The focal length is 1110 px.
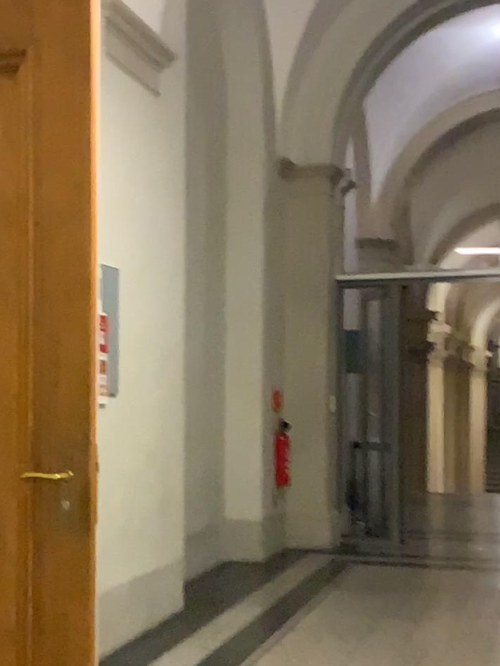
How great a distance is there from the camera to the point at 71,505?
118 inches

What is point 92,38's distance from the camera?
3078mm

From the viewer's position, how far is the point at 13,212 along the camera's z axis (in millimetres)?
3100

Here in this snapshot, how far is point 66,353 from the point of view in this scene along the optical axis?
9.83 feet

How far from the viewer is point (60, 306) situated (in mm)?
3002
